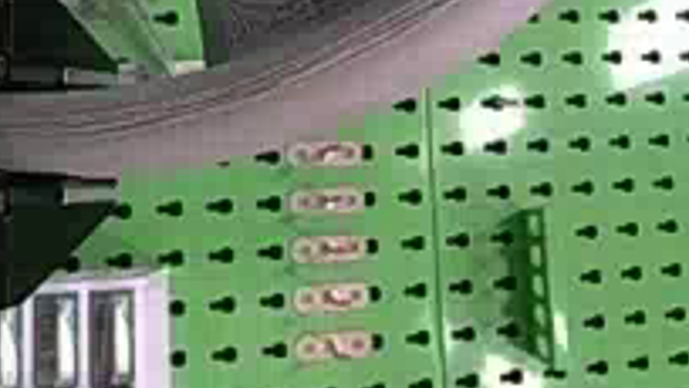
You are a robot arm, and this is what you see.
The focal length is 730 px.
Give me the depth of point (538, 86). 80.6 cm
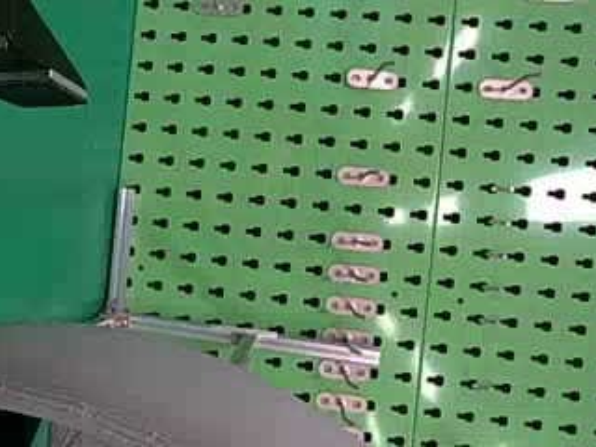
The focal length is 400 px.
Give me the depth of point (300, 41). 63.4 cm
